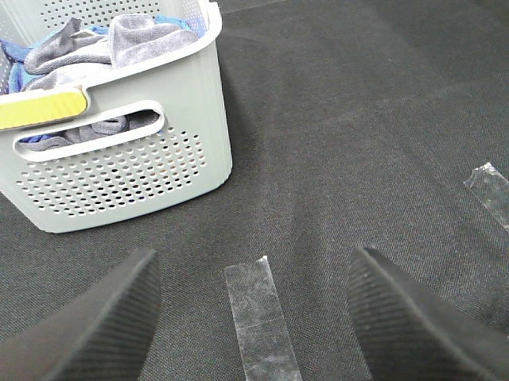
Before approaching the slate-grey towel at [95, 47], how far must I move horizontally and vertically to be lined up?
18 centimeters to the left; 5 centimeters up

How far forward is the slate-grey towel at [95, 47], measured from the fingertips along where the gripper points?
39 centimeters

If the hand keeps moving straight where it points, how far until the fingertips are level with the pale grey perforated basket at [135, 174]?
26 centimeters

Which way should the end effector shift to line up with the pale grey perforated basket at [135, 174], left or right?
Left

